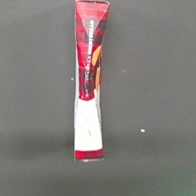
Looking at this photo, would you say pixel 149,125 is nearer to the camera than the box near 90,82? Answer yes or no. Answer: No
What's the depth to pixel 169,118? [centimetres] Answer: Seen from the camera, pixel 169,118 lies at a depth of 55.7 centimetres.
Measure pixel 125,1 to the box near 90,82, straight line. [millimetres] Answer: The Euclidean distance from pixel 125,1 to the box near 90,82 measures 159 millimetres.
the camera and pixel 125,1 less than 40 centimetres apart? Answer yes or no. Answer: No
